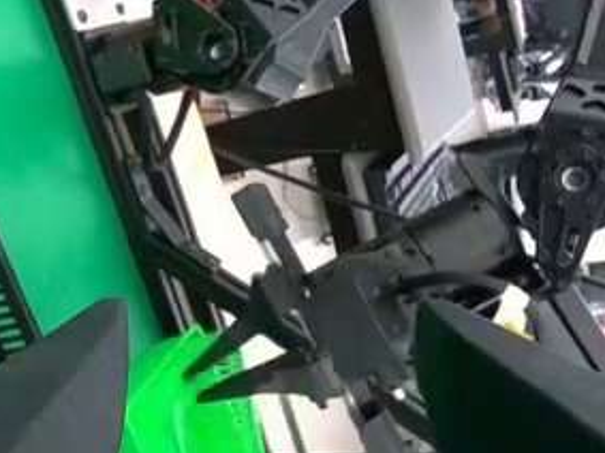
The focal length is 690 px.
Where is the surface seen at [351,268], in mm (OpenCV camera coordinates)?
(25, 22, 382)

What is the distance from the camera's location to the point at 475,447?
3.53 inches

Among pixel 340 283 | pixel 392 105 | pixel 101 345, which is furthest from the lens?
pixel 392 105

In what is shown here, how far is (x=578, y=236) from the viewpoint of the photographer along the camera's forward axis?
378mm

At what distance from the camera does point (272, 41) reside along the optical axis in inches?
17.49

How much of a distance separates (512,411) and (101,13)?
1.615 feet

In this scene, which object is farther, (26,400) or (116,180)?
(116,180)

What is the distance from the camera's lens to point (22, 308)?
1.111 ft

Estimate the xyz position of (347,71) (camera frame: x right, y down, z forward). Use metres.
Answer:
(0.052, -0.192, 0.870)

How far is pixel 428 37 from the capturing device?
3.300ft

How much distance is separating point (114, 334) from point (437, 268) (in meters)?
0.318

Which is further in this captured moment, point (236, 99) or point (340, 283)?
point (236, 99)

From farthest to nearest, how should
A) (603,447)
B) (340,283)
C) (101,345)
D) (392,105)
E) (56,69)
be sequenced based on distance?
1. (392,105)
2. (56,69)
3. (340,283)
4. (101,345)
5. (603,447)

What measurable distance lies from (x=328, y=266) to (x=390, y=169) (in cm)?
52.0

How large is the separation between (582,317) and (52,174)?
0.331m

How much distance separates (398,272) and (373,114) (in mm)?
506

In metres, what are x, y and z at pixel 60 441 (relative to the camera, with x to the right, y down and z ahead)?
(-0.027, 0.024, 0.074)

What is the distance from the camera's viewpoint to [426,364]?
10.3cm

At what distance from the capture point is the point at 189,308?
56.0 centimetres

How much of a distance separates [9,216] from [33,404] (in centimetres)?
37.4

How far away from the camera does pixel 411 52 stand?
0.892 metres

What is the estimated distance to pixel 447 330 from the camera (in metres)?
0.096

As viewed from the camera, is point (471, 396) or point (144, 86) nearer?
point (471, 396)
